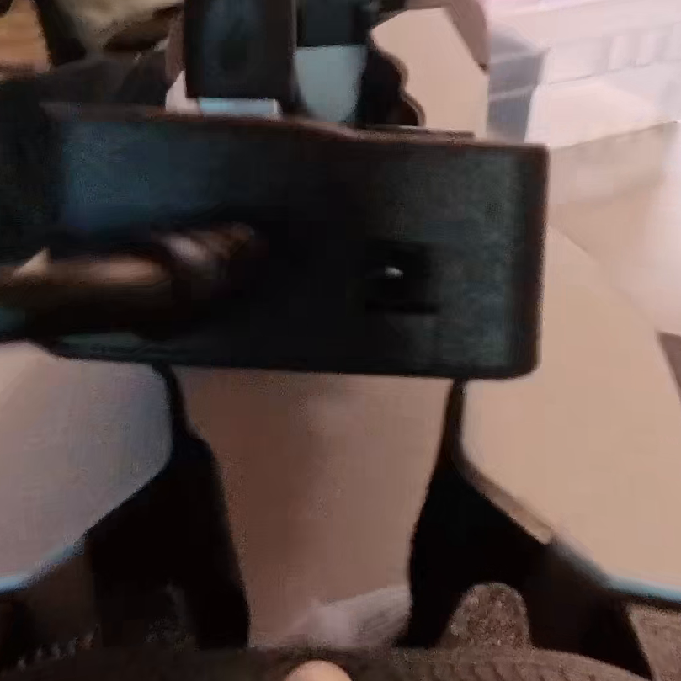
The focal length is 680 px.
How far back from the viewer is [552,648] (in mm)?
76

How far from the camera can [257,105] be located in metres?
0.13

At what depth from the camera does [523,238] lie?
6.8 centimetres

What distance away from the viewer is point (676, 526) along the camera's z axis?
0.07 m

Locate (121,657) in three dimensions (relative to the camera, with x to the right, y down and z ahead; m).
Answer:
(-0.017, 0.024, 0.056)

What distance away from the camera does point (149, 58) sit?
337 millimetres

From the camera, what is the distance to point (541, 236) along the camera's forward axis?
69 mm

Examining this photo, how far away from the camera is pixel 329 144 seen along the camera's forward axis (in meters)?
0.07

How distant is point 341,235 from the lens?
0.07m

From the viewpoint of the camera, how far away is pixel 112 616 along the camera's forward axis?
65mm
